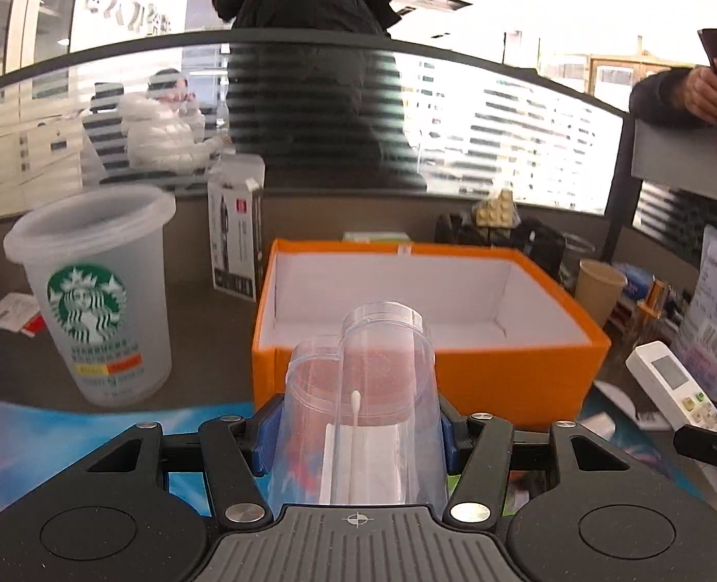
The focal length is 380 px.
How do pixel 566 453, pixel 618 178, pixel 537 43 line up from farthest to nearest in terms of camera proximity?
pixel 537 43, pixel 618 178, pixel 566 453

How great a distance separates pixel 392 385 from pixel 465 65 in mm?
530

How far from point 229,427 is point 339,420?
0.101ft

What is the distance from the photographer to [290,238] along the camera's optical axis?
21.19 inches

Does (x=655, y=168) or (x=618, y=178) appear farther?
(x=618, y=178)

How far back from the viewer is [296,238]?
1.769 ft

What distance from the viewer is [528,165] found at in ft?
1.882

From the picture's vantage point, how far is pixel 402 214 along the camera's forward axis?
0.558 meters

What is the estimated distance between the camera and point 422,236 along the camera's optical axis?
0.580 m

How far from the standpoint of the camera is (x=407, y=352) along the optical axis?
0.407ft

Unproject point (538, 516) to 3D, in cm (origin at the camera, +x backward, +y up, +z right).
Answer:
(-5.3, -3.9, 3.1)

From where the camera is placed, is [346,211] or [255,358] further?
[346,211]

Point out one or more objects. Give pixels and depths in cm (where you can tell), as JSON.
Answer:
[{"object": "clear plastic container", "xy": [364, 395]}, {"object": "open orange box", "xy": [513, 364], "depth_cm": 26.4}]

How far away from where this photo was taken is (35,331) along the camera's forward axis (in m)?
0.377

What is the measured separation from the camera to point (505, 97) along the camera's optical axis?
511 millimetres

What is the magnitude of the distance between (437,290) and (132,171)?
43.7cm

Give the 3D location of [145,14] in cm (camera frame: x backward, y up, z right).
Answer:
(-225.3, 237.0, -179.4)

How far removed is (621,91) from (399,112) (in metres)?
4.847
